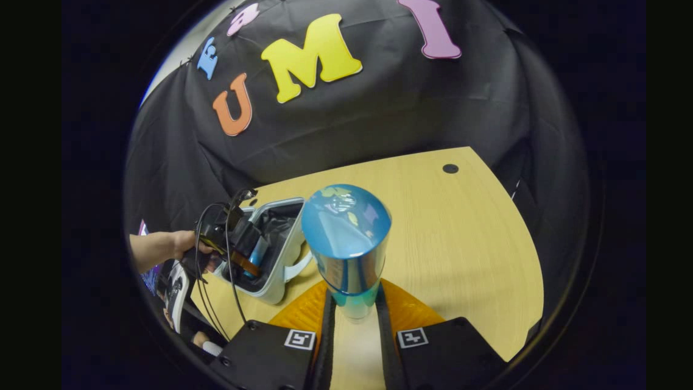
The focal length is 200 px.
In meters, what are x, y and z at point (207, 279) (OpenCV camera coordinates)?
(-0.496, 0.331, 0.483)

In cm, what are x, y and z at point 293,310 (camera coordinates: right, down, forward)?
(-3.3, 7.8, 9.3)

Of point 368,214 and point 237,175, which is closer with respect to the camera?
point 368,214

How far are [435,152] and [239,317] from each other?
839 millimetres

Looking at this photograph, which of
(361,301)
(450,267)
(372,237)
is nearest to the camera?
(372,237)

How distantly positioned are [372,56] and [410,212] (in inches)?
21.71

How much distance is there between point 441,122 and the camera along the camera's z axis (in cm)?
56.8

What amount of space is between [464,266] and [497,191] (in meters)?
0.255

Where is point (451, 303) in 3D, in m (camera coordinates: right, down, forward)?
(0.160, 0.190, 0.220)

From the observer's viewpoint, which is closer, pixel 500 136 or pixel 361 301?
pixel 361 301

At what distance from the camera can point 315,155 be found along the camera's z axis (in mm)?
772

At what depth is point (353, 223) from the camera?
0.220 feet

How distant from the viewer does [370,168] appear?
665 millimetres

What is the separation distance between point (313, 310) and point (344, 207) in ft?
0.259

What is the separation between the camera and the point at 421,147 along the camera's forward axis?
2.140 feet

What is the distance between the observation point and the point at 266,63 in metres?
0.545

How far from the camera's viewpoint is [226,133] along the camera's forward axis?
822mm

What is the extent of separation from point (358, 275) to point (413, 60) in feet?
2.187

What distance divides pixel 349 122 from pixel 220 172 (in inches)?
34.07

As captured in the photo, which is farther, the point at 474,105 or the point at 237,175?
the point at 237,175

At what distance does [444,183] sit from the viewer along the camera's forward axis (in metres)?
0.471

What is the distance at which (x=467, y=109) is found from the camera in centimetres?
51.0

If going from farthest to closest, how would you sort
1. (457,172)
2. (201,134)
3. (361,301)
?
(201,134) > (457,172) > (361,301)
